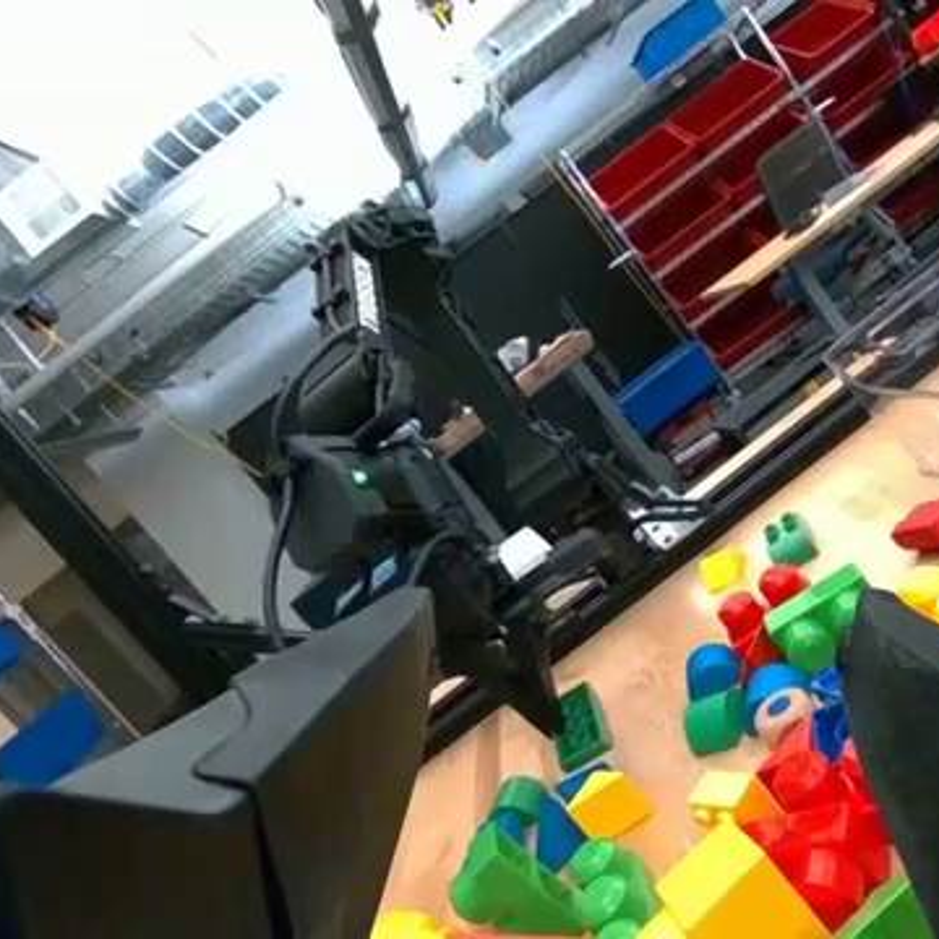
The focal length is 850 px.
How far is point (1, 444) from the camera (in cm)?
70.9
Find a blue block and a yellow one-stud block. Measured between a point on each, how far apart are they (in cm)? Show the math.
Blue block: at (713, 663), depth ~ 51.1 cm
Yellow one-stud block: at (609, 807), depth ~ 47.3 cm
Difference across the image ~ 9.7 cm
Depth difference = 51.1 - 47.3 = 3.8 cm
Total distance = sqrt(difference across the image**2 + depth difference**2) = sqrt(9.7**2 + 3.8**2) = 10.4 cm
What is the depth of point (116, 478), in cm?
457.4
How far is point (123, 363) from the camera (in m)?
4.226
